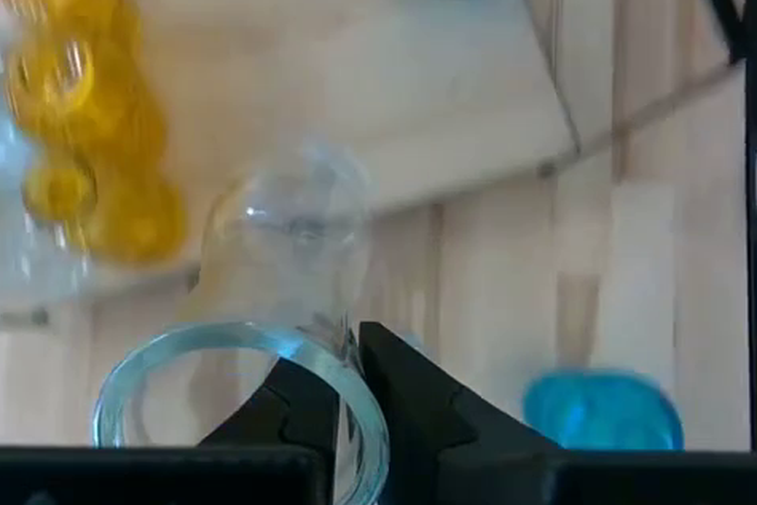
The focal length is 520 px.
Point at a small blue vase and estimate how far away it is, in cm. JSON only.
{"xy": [595, 410], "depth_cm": 28.7}
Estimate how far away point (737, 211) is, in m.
0.370
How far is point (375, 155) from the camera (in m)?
0.344
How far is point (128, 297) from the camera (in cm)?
38.9
